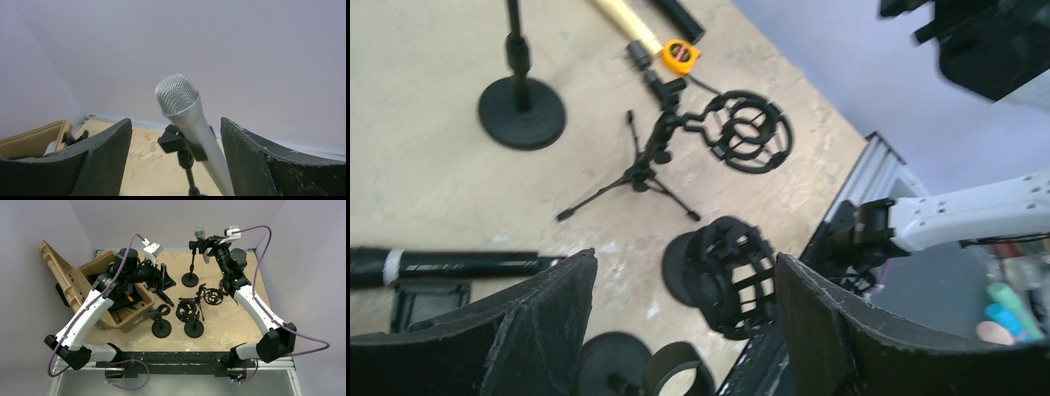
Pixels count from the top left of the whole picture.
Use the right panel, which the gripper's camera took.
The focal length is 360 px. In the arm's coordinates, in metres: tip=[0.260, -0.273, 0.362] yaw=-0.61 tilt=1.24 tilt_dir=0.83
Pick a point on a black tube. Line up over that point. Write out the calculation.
Black tube: pixel (432, 265)
Going straight down, the gripper lands at: (600, 312)
Gap right in the image ≈ -0.180 m
Gap up in the image ≈ 0.039 m
Image right, in the arm's axes = (cos(yaw), sin(yaw)) = (cos(-0.61), sin(-0.61)) = (0.820, -0.573)
Image up, in the arm's axes = (-sin(yaw), cos(yaw)) = (0.573, 0.820)
Move = gap right × image right + gap up × image up = -0.180 × (0.820, -0.573) + 0.039 × (0.573, 0.820) = (-0.125, 0.135) m
Goal = tip + move = (0.260, -0.273) + (-0.125, 0.135) = (0.135, -0.138) m
Distance to move = √((-0.125)² + 0.135²) = 0.184 m
Already lined up (within 0.02 m)? 0.184 ≥ 0.02, so no
